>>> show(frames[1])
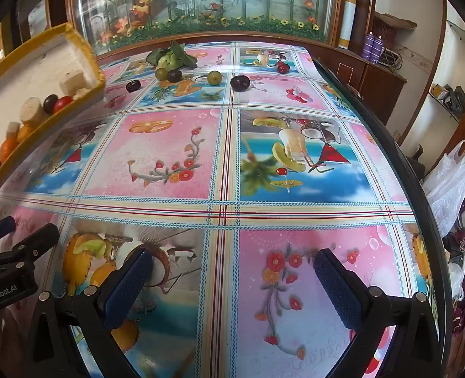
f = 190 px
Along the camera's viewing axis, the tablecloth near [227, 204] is 13.7 cm out.
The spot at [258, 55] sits 36.2 cm from the camera.
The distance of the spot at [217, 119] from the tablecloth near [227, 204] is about 11.2 cm.
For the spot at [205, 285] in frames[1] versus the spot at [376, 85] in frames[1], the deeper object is the spot at [376, 85] in frames[1].
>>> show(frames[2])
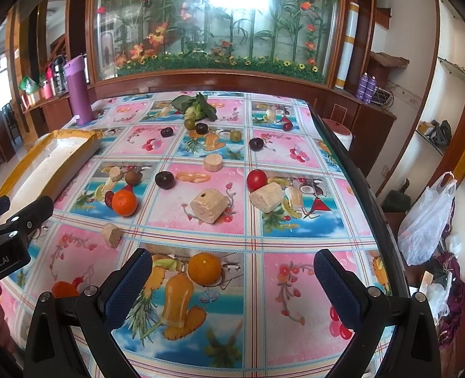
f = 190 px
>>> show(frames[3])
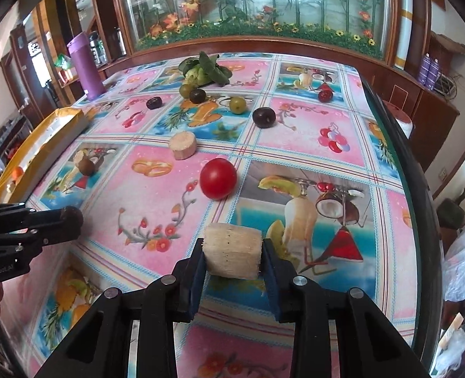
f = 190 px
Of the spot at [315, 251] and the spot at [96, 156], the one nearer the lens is the spot at [315, 251].
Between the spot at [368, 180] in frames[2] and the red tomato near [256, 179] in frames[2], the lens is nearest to the red tomato near [256, 179] in frames[2].
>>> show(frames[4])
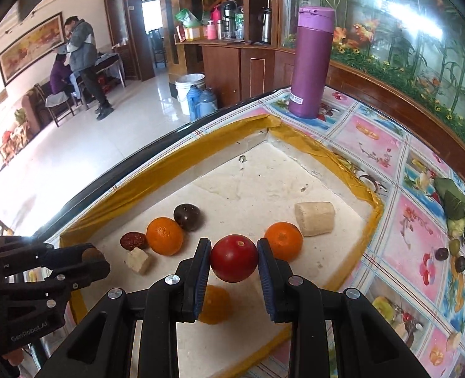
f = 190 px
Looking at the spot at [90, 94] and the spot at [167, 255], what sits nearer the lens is the spot at [167, 255].
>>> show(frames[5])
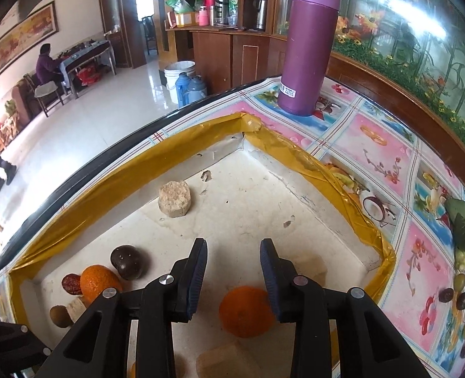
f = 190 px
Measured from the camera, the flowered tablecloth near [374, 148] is 23.3 cm away.
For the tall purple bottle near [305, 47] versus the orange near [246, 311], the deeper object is the tall purple bottle.
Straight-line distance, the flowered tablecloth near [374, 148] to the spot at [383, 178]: 6.3 cm.
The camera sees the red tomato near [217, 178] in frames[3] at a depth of 14.4 cm.
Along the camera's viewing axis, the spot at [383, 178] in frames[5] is 19.8 cm out.
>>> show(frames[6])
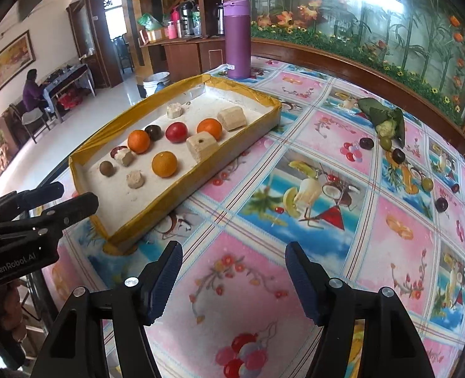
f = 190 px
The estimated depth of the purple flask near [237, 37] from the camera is 35.2 cm.
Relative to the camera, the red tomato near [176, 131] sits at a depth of 25.9 cm.
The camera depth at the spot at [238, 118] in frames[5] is 16.6 cm.
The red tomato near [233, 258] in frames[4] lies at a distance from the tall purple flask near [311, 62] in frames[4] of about 32.1 cm.
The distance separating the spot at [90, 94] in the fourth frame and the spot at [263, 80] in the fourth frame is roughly 336.3 cm.
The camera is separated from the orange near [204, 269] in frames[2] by 16.4 cm.
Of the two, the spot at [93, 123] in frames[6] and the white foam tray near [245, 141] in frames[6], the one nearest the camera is the white foam tray near [245, 141] in frames[6].
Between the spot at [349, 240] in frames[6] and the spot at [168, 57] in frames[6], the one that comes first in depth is the spot at [349, 240] in frames[6].
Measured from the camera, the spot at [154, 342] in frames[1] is 7.7 cm away.
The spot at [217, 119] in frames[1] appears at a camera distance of 20.3 cm.
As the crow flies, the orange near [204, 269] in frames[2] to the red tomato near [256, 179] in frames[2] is 14.3 cm.
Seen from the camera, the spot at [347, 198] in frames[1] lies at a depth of 13.9 cm.
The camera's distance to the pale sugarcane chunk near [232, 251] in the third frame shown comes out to 10.1 cm.
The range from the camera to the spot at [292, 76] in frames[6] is 43.3 cm.
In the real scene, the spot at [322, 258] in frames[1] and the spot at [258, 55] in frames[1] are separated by 43.6 cm, point to point.
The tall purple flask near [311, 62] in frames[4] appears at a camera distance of 25.4 cm.
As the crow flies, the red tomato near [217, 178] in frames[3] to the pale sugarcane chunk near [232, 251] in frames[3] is 6.1 cm.
